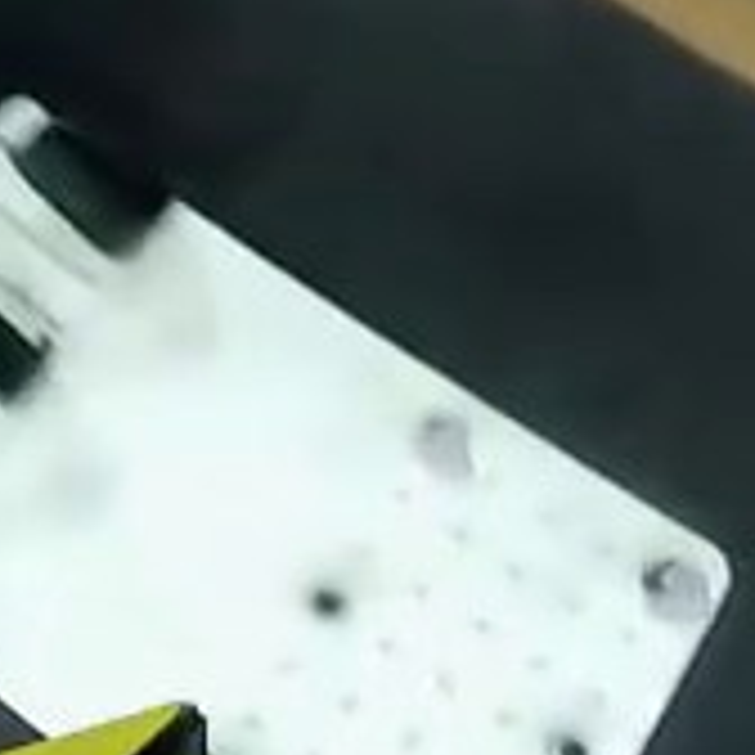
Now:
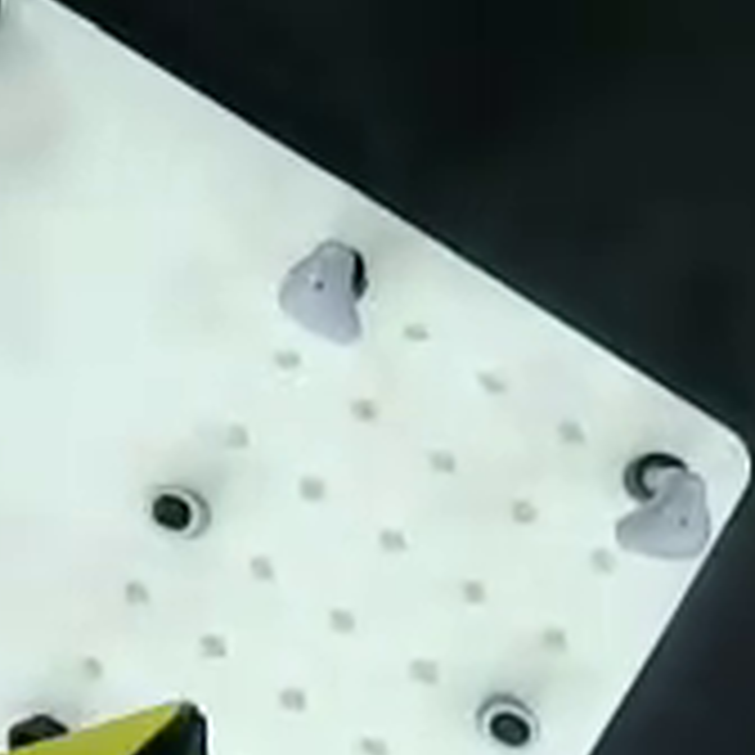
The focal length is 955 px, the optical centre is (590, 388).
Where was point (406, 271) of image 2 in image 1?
[484, 433]
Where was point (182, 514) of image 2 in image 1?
[332, 608]
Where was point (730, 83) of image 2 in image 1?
[702, 300]
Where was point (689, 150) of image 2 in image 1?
[676, 350]
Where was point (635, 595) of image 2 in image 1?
[656, 661]
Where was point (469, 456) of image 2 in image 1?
[532, 566]
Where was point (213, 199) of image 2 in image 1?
[342, 381]
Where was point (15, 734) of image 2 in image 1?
out of view
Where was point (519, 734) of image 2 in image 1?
out of view
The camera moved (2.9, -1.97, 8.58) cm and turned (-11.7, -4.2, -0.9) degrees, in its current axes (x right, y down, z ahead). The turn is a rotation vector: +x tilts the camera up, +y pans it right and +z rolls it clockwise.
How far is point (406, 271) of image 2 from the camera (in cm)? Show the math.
Same point in image 1: (484, 433)
Lens distortion: small
Without the rotation = (484, 433) rotated by (11.7, 4.2, 0.9) degrees = (555, 236)
Parallax in x = 555 - 406 = 149 px
Pixels from centre = 555 - 590 = -35 px
Depth = (focal length * move right - pixels from centre * move ahead) / parallax = (955 * 2.9 - (-35) * 8.58) / 149 = (2769.5 - (-300.3)) / 149 = 3069.8 / 149 = 20.6 cm
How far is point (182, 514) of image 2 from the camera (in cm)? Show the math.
Same point in image 1: (332, 608)
Lens distortion: too large to triangulate
Estimated depth ~ 17.8 cm
